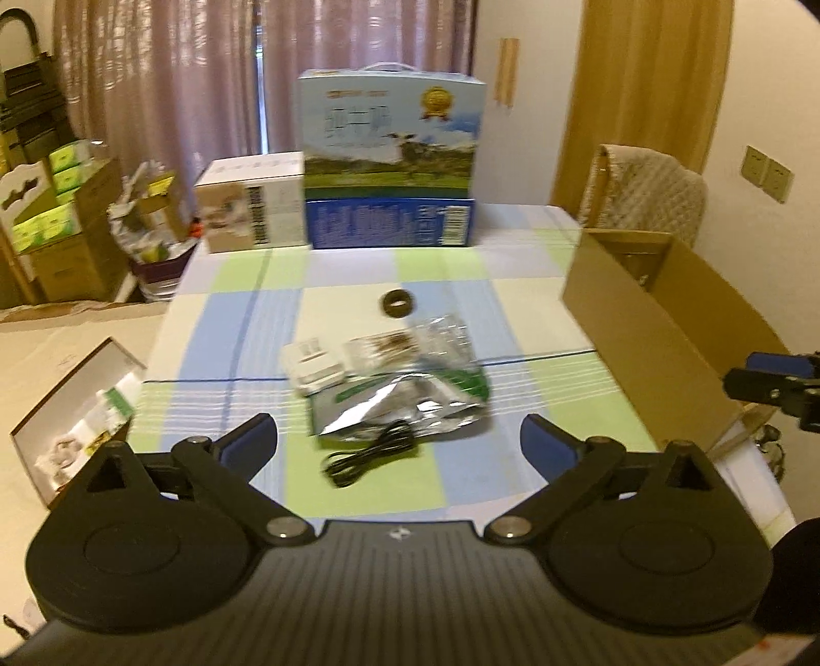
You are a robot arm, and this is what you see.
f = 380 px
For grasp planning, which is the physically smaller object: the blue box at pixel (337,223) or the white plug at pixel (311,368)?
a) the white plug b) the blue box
a)

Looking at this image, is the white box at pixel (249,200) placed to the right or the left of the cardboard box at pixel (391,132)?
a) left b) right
a)

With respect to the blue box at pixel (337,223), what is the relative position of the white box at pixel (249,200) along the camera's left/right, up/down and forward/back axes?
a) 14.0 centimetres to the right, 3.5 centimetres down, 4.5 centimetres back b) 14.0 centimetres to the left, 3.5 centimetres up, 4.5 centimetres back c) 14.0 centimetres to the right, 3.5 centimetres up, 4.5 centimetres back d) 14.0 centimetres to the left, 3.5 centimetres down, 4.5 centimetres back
b)

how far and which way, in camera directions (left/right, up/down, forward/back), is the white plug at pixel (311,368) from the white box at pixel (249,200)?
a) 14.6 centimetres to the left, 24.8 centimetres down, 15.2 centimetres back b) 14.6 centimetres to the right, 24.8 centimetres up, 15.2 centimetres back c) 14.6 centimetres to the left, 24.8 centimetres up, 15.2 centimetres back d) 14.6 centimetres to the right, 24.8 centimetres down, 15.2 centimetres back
d)

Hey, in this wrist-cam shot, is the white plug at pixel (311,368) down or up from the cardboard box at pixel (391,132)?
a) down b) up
a)

